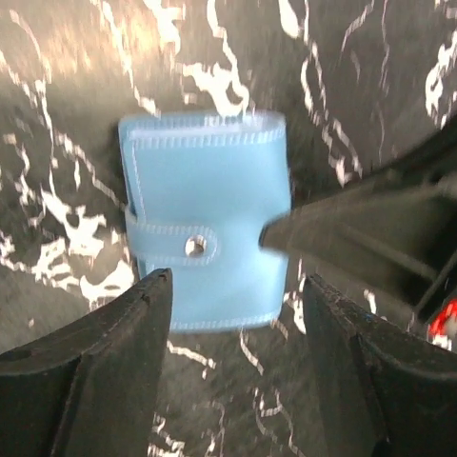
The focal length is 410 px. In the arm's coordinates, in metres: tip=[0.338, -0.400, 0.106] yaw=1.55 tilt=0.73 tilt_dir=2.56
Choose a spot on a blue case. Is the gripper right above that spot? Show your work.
Blue case: at (205, 229)
Going straight down, the gripper lands at: (190, 244)
Offset right in the picture ≈ 0.006 m
Offset up in the picture ≈ 0.007 m
Picture right, in the arm's axes = (cos(yaw), sin(yaw)) = (cos(1.55), sin(1.55)) = (0.021, 1.000)
Picture up, in the arm's axes = (-sin(yaw), cos(yaw)) = (-1.000, 0.021)
Move = offset right × picture right + offset up × picture up = 0.006 × (0.021, 1.000) + 0.007 × (-1.000, 0.021) = (-0.007, 0.006) m
New position = tip + move = (0.338, -0.400) + (-0.007, 0.006) = (0.331, -0.394) m
Length of the move = √((-0.007)² + 0.006²) = 0.009 m
Lined up (within 0.02 m)? 0.009 < 0.02, so yes
